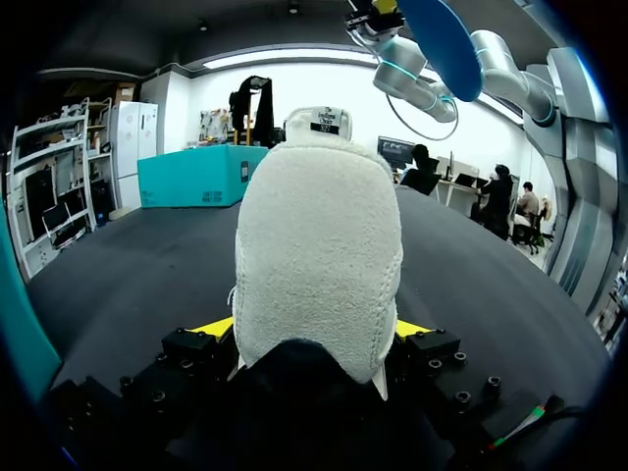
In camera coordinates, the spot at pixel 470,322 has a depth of 14.0 centimetres.
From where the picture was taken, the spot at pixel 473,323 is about 13.7 centimetres away.
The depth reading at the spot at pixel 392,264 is 6.4 centimetres.
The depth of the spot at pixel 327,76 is 243.6 centimetres.
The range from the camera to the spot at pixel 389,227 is 6.4 centimetres.
